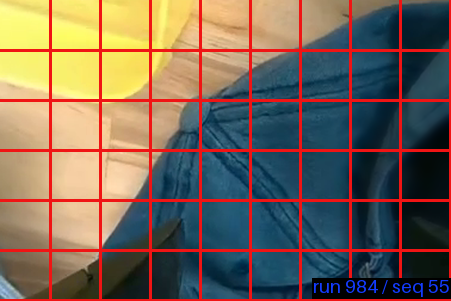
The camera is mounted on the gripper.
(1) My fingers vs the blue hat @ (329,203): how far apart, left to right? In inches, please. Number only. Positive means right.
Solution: +0.7
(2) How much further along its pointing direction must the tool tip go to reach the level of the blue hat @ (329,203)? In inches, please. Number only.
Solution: 2.1
